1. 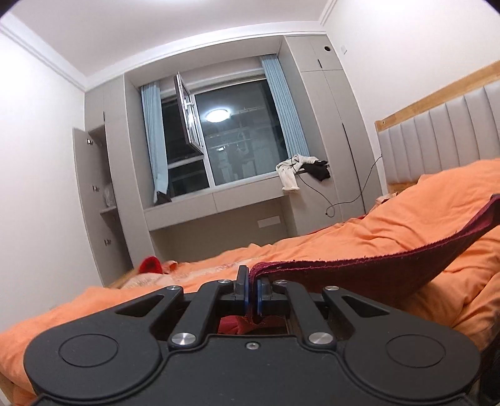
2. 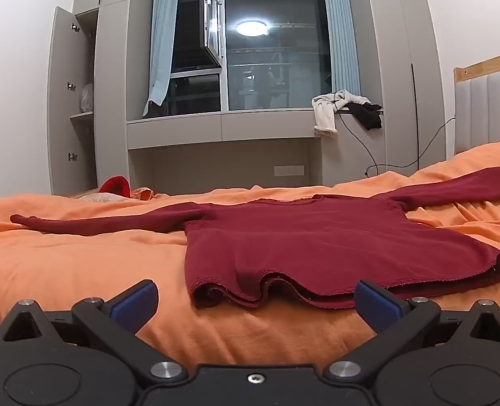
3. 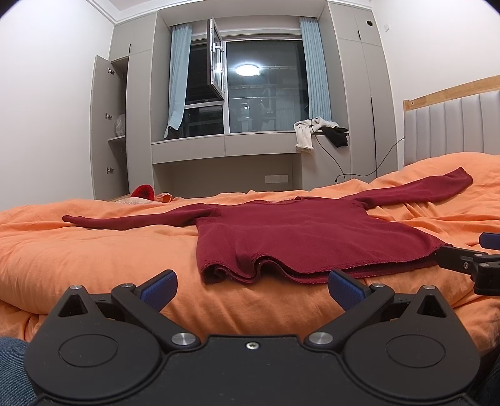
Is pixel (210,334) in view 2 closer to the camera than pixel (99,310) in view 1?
Yes
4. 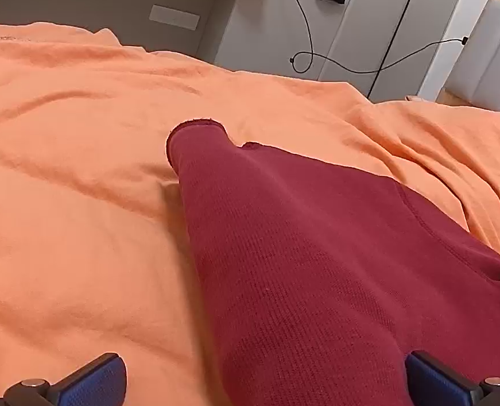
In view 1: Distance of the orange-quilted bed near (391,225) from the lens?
78 centimetres
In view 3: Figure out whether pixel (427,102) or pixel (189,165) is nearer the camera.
Pixel (427,102)
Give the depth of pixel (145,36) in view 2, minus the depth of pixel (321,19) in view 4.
50 centimetres
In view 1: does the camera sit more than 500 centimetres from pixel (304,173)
No
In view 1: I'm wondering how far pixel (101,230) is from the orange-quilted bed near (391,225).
249 centimetres
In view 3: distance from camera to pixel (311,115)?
236 centimetres
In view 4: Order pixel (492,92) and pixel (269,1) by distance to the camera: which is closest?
Pixel (492,92)
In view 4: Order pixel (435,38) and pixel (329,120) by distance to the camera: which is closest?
Pixel (329,120)
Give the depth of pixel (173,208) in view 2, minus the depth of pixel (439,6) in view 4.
-121 centimetres
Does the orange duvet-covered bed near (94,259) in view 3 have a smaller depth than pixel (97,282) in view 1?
Yes
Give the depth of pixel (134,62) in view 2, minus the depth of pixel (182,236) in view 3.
174 centimetres
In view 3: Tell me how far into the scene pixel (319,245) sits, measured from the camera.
30 centimetres
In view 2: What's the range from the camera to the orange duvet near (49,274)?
25 centimetres
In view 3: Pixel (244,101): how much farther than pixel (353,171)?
69 centimetres
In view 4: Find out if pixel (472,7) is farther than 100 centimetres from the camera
Yes
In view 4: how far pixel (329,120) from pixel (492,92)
106 centimetres
